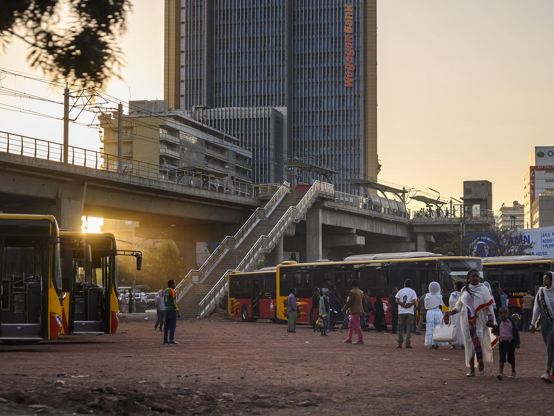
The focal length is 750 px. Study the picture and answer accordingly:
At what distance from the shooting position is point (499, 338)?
1179cm

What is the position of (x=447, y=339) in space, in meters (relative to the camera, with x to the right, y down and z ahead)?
(3.33, 2.57, 14.65)

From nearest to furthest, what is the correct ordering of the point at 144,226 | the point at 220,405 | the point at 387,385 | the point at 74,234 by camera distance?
the point at 220,405
the point at 387,385
the point at 74,234
the point at 144,226

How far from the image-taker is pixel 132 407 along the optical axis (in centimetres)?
820

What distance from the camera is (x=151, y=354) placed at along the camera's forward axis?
631 inches

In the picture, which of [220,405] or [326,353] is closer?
[220,405]

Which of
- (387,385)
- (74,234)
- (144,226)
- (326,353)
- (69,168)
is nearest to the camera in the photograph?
(387,385)

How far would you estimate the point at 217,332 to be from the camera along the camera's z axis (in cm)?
2709

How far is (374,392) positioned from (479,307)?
2830 millimetres

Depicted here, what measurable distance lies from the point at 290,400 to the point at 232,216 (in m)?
44.9

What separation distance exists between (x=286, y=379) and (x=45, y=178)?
92.9 feet

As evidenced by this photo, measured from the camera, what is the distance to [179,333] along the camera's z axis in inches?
1027

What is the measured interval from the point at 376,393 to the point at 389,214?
191 feet

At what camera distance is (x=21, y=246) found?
16761 millimetres

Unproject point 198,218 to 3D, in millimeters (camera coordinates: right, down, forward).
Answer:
(-5225, 719, 50044)

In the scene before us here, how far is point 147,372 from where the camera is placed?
1184cm

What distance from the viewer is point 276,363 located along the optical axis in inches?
561

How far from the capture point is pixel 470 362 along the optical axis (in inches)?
473

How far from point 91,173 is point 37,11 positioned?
31706mm

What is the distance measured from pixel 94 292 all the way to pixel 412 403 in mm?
13125

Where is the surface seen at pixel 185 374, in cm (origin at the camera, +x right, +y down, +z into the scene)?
(-142, 258, 1163)

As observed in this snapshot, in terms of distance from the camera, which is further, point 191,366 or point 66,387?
point 191,366
